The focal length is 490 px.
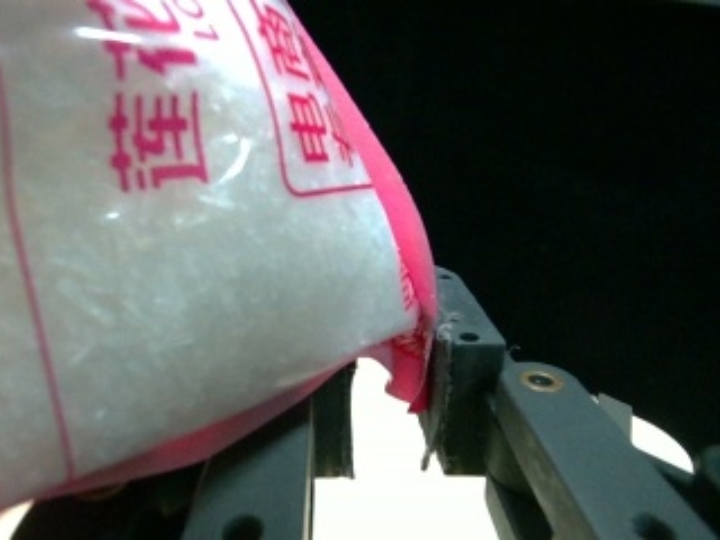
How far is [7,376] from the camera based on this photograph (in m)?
0.044

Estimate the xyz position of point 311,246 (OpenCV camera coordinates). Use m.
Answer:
(-0.006, -0.003, 0.062)

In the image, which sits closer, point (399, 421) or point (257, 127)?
point (257, 127)

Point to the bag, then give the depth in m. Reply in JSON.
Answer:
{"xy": [131, 246], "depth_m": 0.049}

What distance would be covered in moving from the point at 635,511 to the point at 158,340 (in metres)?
0.053

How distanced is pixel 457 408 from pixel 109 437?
5.3 centimetres

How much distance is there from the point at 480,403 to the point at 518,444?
1.3cm

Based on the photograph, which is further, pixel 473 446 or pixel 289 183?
pixel 473 446

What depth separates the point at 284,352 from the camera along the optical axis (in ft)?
0.200

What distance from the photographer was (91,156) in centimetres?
4.8

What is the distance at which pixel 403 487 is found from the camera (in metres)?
0.202

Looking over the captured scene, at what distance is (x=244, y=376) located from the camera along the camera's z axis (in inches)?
2.28

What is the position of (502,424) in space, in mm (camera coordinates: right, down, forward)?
(21, 23, 75)

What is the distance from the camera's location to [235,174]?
55 mm

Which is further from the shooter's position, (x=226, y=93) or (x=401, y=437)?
(x=401, y=437)

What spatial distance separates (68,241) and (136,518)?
0.032 m

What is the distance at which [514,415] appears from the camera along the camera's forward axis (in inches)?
2.79

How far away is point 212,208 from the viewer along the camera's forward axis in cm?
5.3
